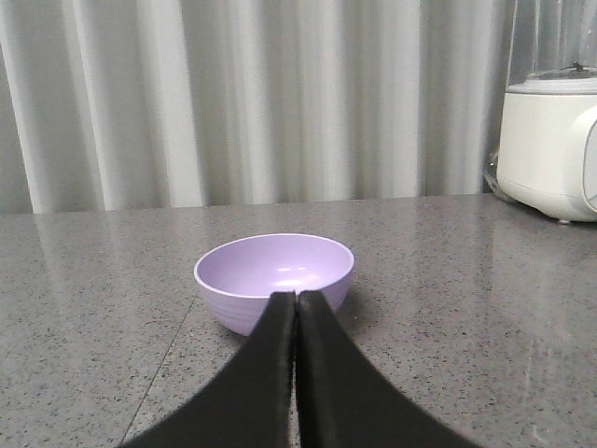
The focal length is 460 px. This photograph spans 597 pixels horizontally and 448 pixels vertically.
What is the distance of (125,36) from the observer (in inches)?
29.19

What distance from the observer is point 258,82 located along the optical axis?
0.730 meters

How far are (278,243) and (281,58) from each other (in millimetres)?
400

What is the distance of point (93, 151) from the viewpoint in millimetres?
794

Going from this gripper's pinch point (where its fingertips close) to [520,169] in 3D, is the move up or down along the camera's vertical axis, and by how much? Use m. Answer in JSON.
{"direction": "up", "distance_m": 0.084}

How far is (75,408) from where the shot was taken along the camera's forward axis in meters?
0.310

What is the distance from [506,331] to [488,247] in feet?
0.605

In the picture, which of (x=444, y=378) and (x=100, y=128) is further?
(x=100, y=128)

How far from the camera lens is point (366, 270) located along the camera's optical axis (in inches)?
19.52

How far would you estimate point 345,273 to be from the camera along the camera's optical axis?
350 mm

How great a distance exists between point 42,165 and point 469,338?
2.364ft

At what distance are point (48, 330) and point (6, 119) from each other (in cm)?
53.6

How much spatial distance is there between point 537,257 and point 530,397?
0.813 ft

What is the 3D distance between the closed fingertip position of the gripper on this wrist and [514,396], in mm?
243

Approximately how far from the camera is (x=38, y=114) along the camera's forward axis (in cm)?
76.2

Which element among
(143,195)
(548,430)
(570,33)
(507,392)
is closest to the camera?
(548,430)

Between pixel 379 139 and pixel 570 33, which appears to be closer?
pixel 570 33

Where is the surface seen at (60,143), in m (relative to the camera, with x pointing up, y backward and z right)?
(0.112, -0.790, -0.405)

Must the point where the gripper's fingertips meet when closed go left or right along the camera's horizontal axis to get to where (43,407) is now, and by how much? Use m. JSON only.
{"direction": "left", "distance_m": 0.172}

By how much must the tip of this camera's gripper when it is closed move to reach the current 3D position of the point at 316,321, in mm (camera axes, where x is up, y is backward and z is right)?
(6, 22, 4)

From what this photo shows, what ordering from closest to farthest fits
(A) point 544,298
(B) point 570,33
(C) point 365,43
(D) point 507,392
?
(D) point 507,392 → (A) point 544,298 → (B) point 570,33 → (C) point 365,43

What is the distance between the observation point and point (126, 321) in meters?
0.418

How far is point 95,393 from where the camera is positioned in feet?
1.063

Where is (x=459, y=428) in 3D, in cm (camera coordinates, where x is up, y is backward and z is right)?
(-12.9, -27.5, 9.4)

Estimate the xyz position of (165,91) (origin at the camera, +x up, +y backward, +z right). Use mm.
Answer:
(189, -746, -214)

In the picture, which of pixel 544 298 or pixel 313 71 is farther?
pixel 313 71

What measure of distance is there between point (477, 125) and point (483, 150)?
4.2 cm
